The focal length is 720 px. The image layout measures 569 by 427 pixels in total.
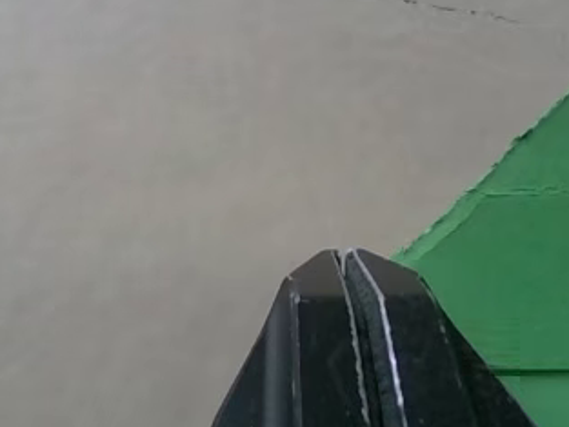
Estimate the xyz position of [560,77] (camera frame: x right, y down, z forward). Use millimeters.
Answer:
(49, -24, 125)

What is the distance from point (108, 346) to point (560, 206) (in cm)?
7.0

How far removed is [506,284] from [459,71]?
4.2 centimetres

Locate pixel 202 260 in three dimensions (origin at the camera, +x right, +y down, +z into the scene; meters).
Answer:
(-0.012, 0.007, 0.105)

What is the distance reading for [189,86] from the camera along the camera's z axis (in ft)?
0.398

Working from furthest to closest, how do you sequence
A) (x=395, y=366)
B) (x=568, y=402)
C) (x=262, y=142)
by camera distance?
(x=262, y=142), (x=568, y=402), (x=395, y=366)

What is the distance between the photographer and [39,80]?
0.121 metres

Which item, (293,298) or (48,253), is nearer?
(293,298)

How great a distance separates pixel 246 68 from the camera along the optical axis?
0.405ft

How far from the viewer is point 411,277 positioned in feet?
0.278

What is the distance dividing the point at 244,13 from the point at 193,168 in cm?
3.4

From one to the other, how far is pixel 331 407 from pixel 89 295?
0.166 ft

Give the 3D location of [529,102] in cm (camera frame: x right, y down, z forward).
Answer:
(4.2, -1.9, 12.2)

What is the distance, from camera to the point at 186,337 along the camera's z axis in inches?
3.88

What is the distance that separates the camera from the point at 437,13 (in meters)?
0.133

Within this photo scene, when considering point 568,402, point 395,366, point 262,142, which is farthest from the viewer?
point 262,142

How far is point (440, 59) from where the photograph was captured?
0.126 meters

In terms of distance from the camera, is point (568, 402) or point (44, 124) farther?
point (44, 124)

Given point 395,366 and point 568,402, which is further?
point 568,402

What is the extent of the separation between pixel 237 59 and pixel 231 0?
1.4cm

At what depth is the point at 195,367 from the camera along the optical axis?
0.096 metres

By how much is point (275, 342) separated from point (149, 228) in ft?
0.135

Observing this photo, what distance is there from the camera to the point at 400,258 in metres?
0.106
